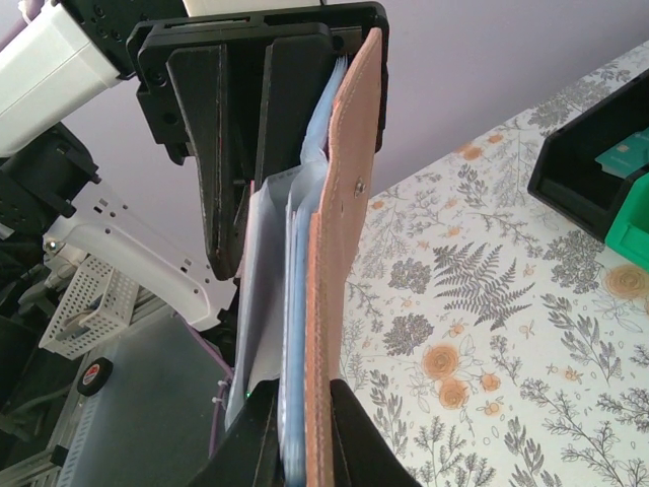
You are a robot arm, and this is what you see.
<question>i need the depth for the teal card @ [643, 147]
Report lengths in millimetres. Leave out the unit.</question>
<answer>496</answer>
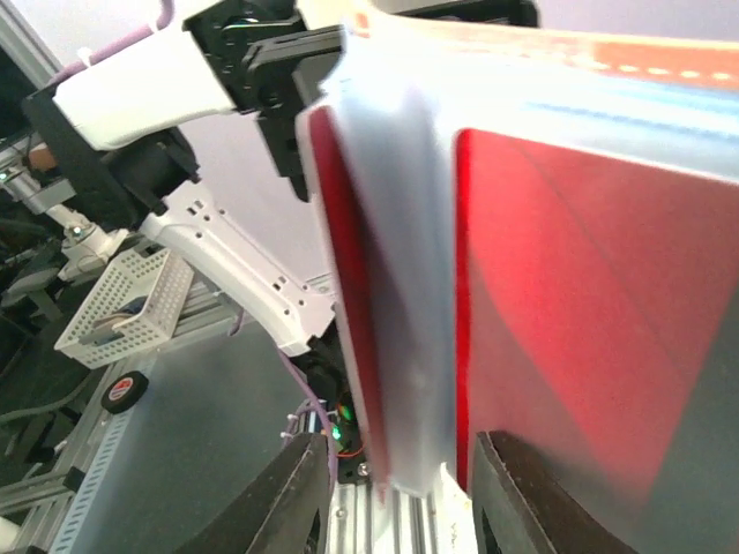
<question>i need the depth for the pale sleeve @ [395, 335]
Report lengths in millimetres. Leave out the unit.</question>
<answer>104</answer>
